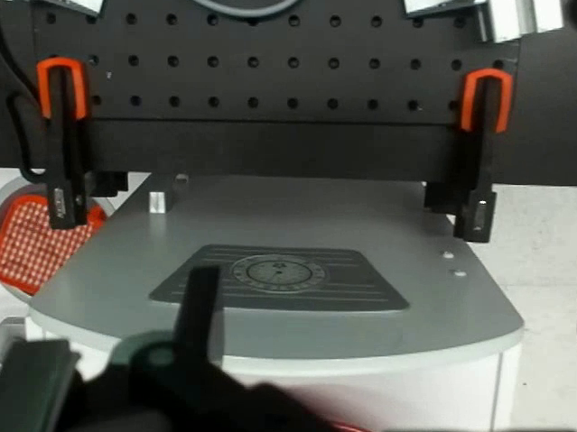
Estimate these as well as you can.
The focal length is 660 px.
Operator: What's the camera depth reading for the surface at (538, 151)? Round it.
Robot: 44 centimeters
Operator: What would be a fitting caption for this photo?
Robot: Perforated black board above a grey tabletop
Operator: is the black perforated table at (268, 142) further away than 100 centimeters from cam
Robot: no
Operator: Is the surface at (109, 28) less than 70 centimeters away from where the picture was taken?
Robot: yes
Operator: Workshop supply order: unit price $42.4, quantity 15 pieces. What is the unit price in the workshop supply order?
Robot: The unit price is $42.4.
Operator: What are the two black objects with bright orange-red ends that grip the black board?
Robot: Clamps
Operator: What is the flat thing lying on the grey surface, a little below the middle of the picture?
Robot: It is a dark grey mat or plate with a round emblem on it.
